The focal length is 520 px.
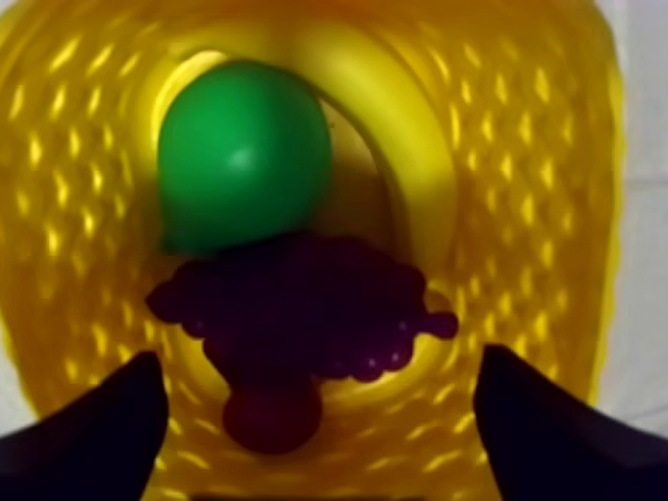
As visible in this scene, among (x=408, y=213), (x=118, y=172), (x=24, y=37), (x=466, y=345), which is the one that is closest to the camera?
(x=24, y=37)

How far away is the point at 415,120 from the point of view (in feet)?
0.617

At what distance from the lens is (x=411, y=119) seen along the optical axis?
188 millimetres

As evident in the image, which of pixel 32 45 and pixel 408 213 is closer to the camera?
pixel 32 45

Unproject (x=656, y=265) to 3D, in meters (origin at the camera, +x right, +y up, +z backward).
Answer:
(0.183, -0.009, -0.254)

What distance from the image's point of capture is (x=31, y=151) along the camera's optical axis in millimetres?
133

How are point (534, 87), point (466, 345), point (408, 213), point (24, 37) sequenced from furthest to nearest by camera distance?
1. point (466, 345)
2. point (408, 213)
3. point (534, 87)
4. point (24, 37)

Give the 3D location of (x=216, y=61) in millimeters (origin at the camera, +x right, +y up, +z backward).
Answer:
(-45, 72, -186)

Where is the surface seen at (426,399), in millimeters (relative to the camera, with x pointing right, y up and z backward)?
(43, -71, -237)

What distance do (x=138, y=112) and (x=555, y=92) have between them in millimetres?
153

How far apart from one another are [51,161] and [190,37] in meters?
0.071

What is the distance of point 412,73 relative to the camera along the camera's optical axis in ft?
0.604

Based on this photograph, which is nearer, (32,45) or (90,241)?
(32,45)

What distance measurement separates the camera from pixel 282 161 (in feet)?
0.527

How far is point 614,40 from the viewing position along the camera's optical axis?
0.699 ft

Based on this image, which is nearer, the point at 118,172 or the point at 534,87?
the point at 534,87

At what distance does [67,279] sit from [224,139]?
0.068 m

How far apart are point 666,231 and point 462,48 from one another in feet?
0.562

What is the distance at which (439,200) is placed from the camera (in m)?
0.203

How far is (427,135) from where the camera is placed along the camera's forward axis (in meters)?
0.191

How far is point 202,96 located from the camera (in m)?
0.158

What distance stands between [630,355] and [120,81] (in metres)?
0.301

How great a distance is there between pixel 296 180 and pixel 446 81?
2.78 inches
